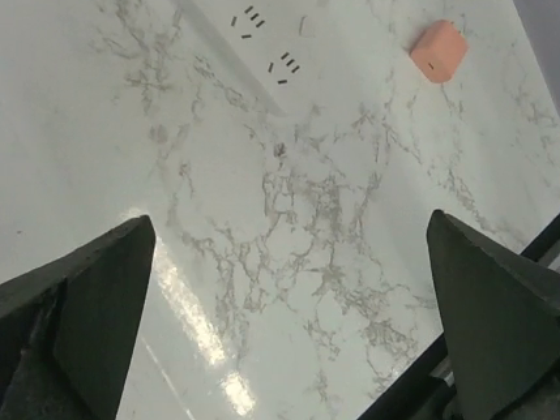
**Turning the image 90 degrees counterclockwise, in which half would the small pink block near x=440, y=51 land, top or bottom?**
top

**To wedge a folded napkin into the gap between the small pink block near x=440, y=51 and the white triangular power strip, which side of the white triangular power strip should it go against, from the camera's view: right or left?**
right

